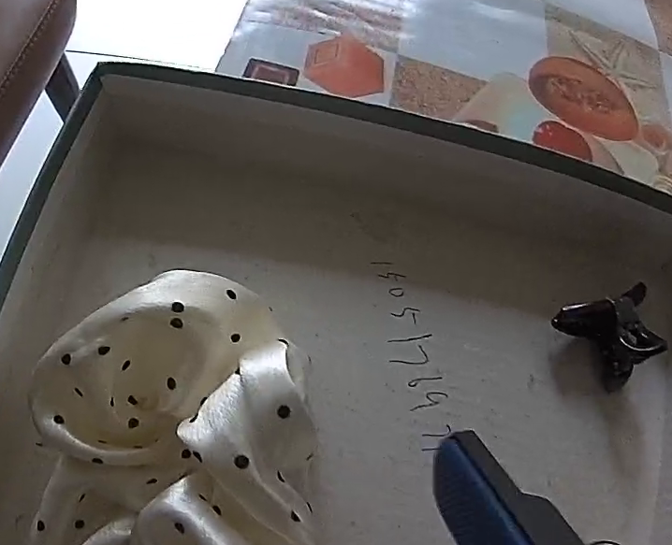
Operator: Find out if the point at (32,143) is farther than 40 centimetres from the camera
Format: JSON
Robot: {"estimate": true}
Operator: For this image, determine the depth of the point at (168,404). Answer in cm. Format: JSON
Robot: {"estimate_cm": 11.3}
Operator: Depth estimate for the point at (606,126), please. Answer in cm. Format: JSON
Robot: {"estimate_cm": 21.7}
